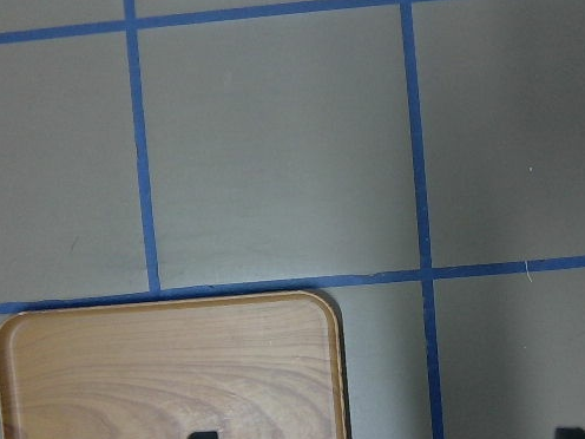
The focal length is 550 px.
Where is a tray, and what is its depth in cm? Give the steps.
Location: (136, 410)
Edge pixels: (2, 433), (348, 406)
Span in the image = √((348 − 2)² + (433 − 406)²) = 347 px
Real span ≈ 31.8 cm
Depth = focal length × real span ÷ span in the image = 550 × 31.8 ÷ 347 = 50.4 cm
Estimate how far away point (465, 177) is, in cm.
47.8
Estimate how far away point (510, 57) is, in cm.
47.3
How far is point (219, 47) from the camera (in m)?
0.483
